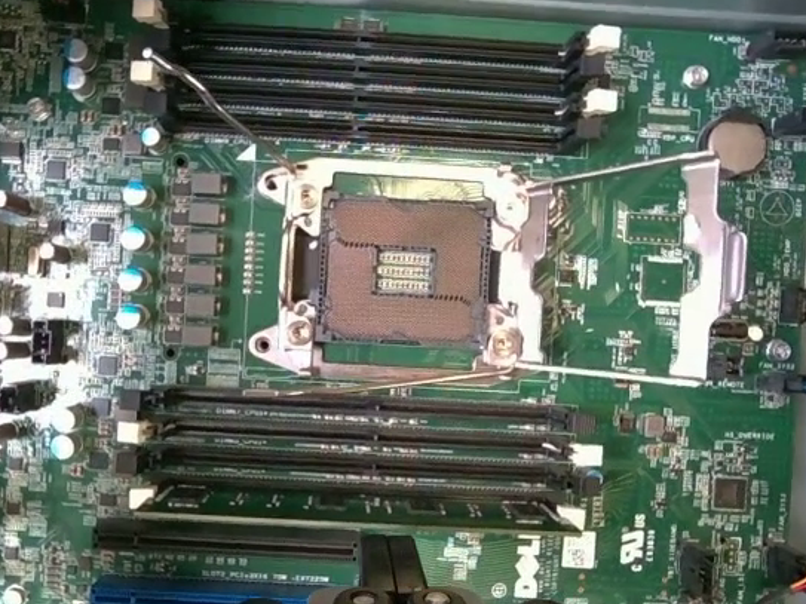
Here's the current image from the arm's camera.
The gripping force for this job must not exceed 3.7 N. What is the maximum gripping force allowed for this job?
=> The maximum gripping force allowed is 3.7 N.
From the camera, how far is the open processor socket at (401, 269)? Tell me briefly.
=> Estimated at 8.1 inches.
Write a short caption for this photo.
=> A computer motherboard seen from above with its processor socket open.
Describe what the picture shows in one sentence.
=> A robot's camera looks down on a circuit board that has a metal-framed socket in the middle, long black memory slots on two sides of it and a round coin battery near one corner.
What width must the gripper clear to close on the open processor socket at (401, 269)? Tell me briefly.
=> roughly 2.3 inches
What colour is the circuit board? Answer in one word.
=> Green
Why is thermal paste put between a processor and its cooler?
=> It fills tiny gaps between the two surfaces so heat passes into the cooler more easily.
